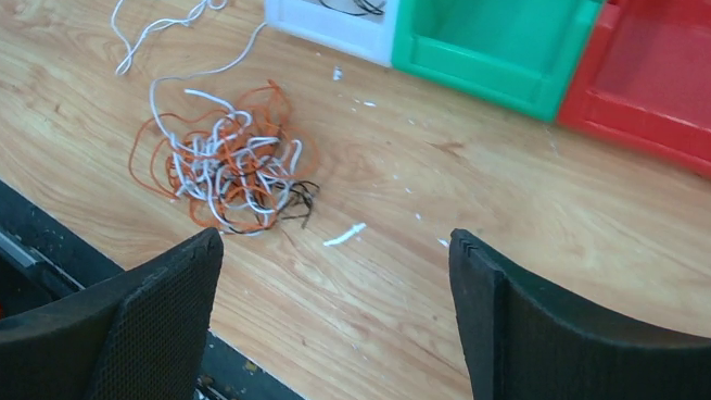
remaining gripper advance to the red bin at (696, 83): 6.7 in.
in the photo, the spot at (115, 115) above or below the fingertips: Above.
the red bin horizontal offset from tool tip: Right 9.3 in.
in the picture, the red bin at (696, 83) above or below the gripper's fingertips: Above.
